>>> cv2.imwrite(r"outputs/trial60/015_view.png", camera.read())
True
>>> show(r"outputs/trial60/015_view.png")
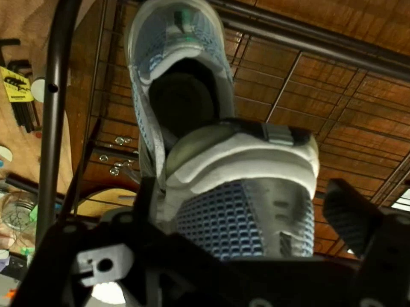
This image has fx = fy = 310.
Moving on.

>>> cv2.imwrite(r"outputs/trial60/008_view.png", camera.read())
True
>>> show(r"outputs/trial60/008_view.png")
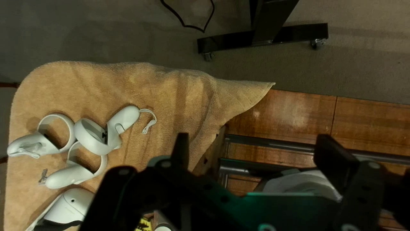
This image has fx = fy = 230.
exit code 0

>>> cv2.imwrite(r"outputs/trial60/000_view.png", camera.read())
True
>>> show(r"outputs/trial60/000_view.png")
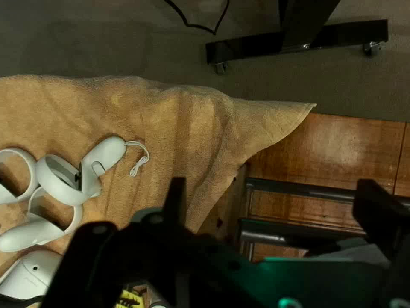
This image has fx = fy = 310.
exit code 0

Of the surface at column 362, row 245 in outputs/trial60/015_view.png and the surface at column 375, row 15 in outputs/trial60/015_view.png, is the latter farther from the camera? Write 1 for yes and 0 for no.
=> 1
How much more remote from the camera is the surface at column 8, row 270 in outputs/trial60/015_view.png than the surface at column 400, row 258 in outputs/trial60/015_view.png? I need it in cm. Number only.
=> 73.2
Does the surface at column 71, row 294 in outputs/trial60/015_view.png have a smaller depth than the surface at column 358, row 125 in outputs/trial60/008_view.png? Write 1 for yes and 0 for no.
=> 1
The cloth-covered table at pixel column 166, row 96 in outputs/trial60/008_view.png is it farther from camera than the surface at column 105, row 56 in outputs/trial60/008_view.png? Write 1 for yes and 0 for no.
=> 0
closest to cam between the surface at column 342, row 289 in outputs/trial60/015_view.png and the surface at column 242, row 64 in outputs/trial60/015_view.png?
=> surface at column 342, row 289 in outputs/trial60/015_view.png
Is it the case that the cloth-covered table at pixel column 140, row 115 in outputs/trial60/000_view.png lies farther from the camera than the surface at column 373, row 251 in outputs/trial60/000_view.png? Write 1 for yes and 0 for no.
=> 1
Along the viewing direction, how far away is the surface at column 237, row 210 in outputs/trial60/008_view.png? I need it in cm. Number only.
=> 7.7
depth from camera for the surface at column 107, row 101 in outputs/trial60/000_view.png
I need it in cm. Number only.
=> 52.7
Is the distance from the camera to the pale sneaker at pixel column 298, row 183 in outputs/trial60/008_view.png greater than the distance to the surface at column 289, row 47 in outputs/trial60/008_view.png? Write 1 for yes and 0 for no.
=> 0
